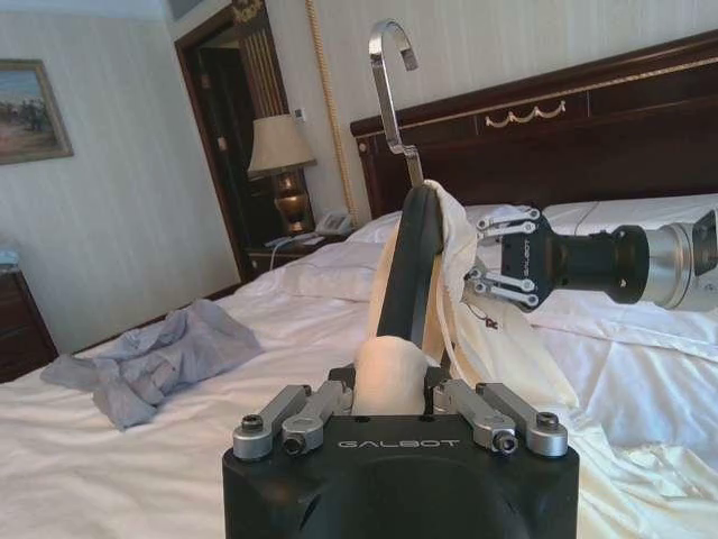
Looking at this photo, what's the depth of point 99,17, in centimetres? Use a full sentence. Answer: The distance from the camera to point 99,17 is 308 centimetres.
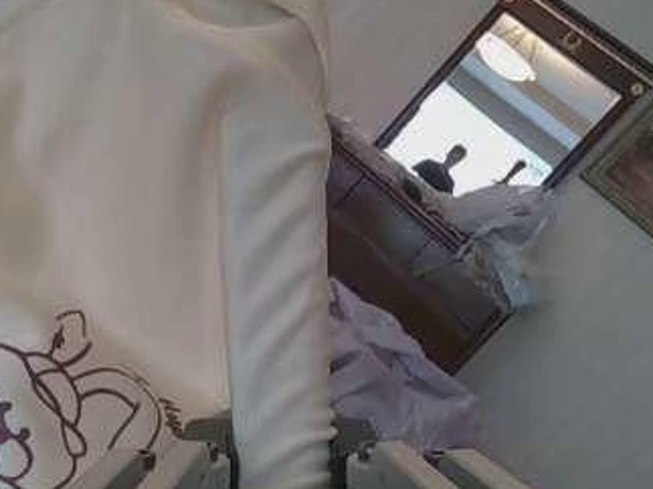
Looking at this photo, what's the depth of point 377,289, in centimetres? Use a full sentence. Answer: The distance from the camera to point 377,289 is 308 centimetres.
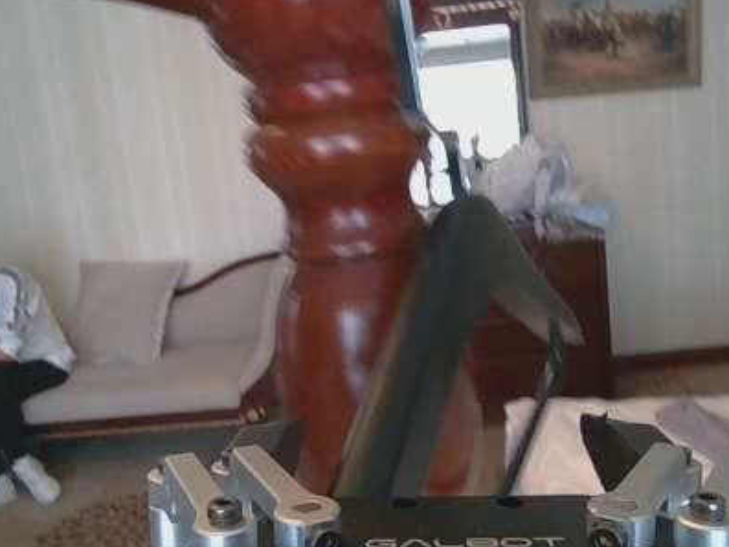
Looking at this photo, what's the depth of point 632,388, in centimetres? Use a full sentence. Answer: The distance from the camera to point 632,388 is 338 centimetres.
